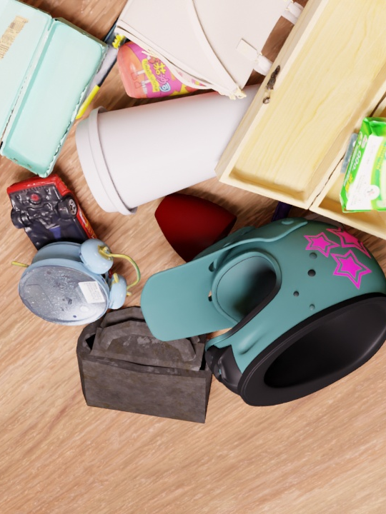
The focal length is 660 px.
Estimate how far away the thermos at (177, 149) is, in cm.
77.3
